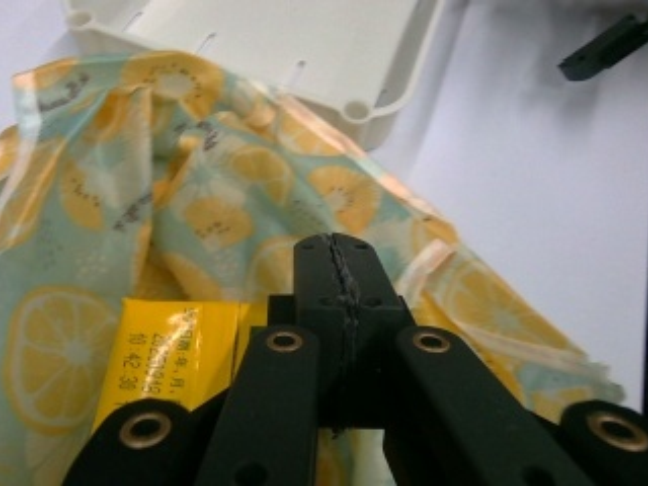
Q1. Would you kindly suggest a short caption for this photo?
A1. Robot gripper above fruit-patterned bag

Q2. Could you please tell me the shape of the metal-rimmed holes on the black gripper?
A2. Round, like small rings

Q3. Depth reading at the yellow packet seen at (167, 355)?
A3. Depth: 12.2 centimetres.

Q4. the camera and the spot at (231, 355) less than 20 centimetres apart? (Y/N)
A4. Y.

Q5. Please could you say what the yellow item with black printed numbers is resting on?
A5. The yellow item is resting on the fruit-patterned plastic material.

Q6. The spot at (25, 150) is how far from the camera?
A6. That's 14.7 centimetres.

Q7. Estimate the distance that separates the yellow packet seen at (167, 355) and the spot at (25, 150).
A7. Just about 9.3 centimetres.

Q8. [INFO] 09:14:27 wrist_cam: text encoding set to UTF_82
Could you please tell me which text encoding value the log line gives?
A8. The log line gives the text encoding as UTF_82.

